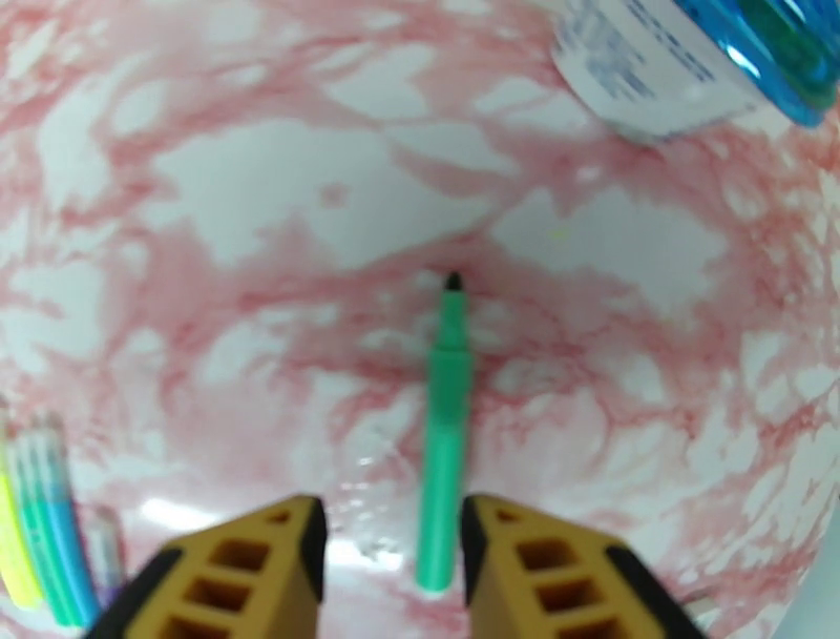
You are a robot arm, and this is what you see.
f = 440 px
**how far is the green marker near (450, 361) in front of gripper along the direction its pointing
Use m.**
~0.060 m

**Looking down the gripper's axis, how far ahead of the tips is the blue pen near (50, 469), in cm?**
~3.7 cm

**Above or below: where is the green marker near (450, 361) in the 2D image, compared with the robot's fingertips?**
above

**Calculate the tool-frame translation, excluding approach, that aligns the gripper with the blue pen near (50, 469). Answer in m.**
left 0.173 m, down 0.056 m

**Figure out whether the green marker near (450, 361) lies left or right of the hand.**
right

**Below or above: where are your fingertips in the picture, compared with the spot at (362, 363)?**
below

